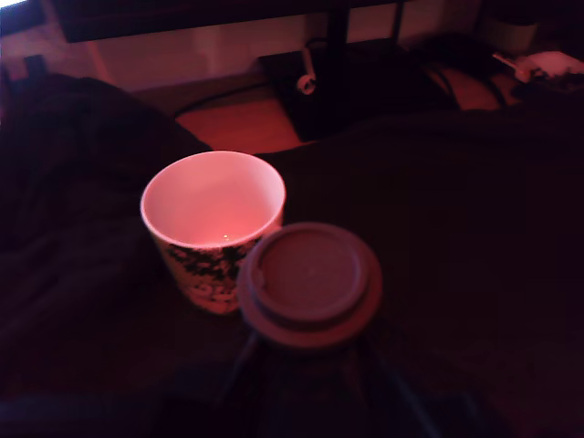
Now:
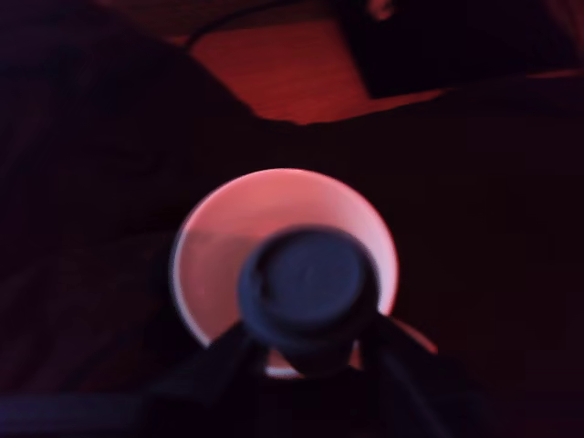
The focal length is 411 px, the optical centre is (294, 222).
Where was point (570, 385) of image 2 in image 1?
[447, 304]
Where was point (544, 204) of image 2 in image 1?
[422, 193]
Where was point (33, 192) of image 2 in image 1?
[49, 201]
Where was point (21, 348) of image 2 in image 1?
[33, 289]
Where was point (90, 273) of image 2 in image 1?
[86, 244]
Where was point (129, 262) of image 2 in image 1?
[114, 236]
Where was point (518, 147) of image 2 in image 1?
[402, 159]
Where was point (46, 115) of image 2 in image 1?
[62, 152]
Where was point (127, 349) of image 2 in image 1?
[109, 287]
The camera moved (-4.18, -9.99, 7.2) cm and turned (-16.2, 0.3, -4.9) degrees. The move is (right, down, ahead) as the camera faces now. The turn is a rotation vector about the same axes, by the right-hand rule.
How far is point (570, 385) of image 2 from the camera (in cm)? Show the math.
In image 1: (447, 304)
Lens distortion: small
With the camera's turn undone = (447, 304) rotated by (16.2, -0.3, 4.9) degrees = (439, 199)
Disparity in y = 199 - 385 = -186 px
Pixels from centre = 199 - 222 = -23 px
Depth = (focal length × move down - pixels from centre × move ahead) / disparity = (411 × (-9.99) - (-23) × 7.2) / (-186) = (-4105.89 - (-165.6)) / (-186) = -3940.29 / (-186) = 21.2 cm
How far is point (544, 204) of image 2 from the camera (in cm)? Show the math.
In image 1: (422, 193)
Lens distortion: small
With the camera's turn undone = (422, 193) rotated by (16.2, -0.3, 4.9) degrees = (434, 83)
Disparity in y = 83 - 204 = -121 px
Pixels from centre = 83 - 222 = -139 px
Depth = (focal length × move down - pixels from centre × move ahead) / disparity = (411 × (-9.99) - (-139) × 7.2) / (-121) = (-4105.89 - (-1000.8)) / (-121) = -3105.09 / (-121) = 25.7 cm
